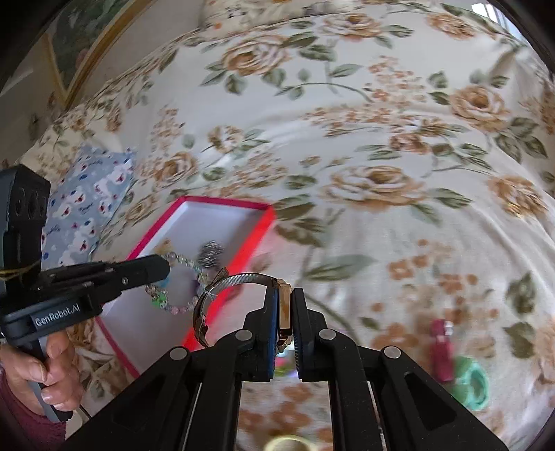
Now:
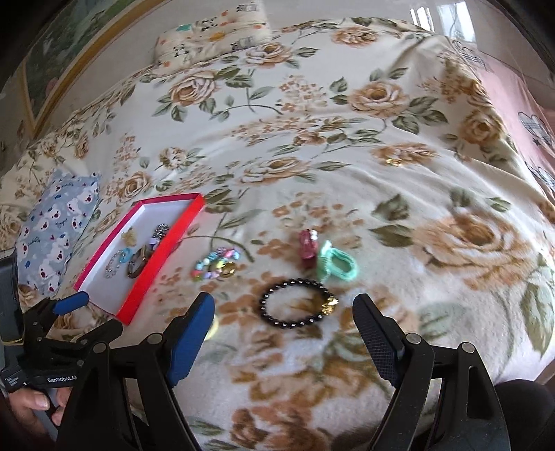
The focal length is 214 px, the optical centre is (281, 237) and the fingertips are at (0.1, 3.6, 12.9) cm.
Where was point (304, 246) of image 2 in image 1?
[438, 347]
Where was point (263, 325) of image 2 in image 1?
out of view
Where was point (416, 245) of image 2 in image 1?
[535, 357]
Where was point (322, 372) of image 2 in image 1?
out of view
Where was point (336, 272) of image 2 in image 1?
[471, 399]
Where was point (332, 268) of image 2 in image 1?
[470, 394]
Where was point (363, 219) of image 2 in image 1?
[498, 308]
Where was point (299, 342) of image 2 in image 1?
out of view
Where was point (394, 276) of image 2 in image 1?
[511, 399]
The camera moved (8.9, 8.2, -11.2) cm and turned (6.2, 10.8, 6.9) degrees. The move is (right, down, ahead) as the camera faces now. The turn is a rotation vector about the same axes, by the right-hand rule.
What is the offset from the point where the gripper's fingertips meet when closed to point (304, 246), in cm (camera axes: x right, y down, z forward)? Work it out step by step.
Same point in image 1: (438, 347)
Lens distortion: too large to triangulate
Depth by eye ≈ 24.9 cm
Right of the camera = (x - centre x) * depth / focal length = (304 - 281) * 24.9 / 214 = 2.7 cm
Down from the camera = (y - centre y) * depth / focal length = (246 - 237) * 24.9 / 214 = 1.0 cm
Offset = (right, down, depth) - fingertips = (2.7, 1.0, 24.9) - (0.1, 3.6, 12.9) = (2.6, -2.6, 12.0) cm
Between the fingers? no
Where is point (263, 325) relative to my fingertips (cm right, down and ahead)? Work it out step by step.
Same point in image 1: out of view, so can't triangulate
Depth by eye ≈ 18.4 cm
Right of the camera ≈ -1.7 cm
Down from the camera ≈ 8.0 cm
Offset = (right, down, depth) - fingertips = (-1.7, 8.0, 18.4) - (0.1, 3.6, 12.9) = (-1.8, 4.4, 5.5) cm
Between the fingers? no
